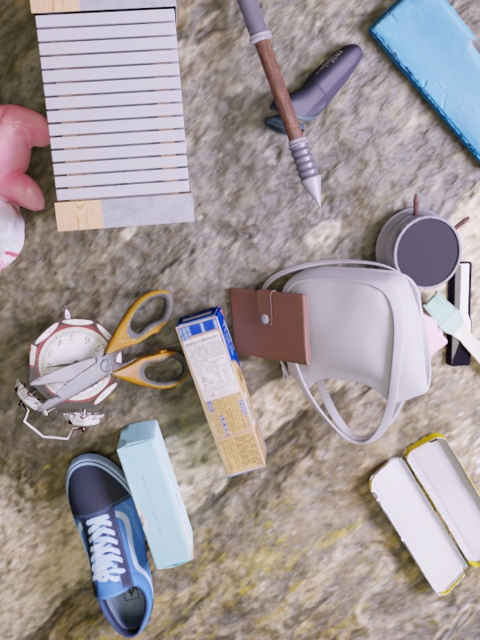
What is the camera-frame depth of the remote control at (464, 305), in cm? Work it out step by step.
Opposite edges: (459, 262), (458, 366)
Real size across the line of sight: about 13.4 cm
Size in pixels = sqrt((459 - 458)^2 + (366 - 262)^2) = 104 px
Focal length: about 820 px
Depth = focal length * real size / size in pixels = 820 * 13.4 / 104 = 105.7 cm
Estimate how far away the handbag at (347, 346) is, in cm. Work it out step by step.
Opposite edges: (354, 259), (354, 444)
Real size across the line of sight: about 22.7 cm
Size in pixels = 444 - 259 = 185 px
Depth = focal length * real size / size in pixels = 820 * 22.7 / 185 = 100.6 cm
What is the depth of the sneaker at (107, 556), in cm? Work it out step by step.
Opposite edges: (86, 453), (139, 634)
Real size across the line of sight: about 23.9 cm
Size in pixels = sqrt((139 - 86)^2 + (634 - 453)^2) = 189 px
Depth = focal length * real size / size in pixels = 820 * 23.9 / 189 = 103.7 cm
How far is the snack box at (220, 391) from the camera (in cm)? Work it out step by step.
Opposite edges: (196, 313), (249, 471)
Real size across the line of sight: about 20.9 cm
Size in pixels = sqrt((249 - 196)^2 + (471 - 313)^2) = 167 px
Depth = focal length * real size / size in pixels = 820 * 20.9 / 167 = 102.6 cm
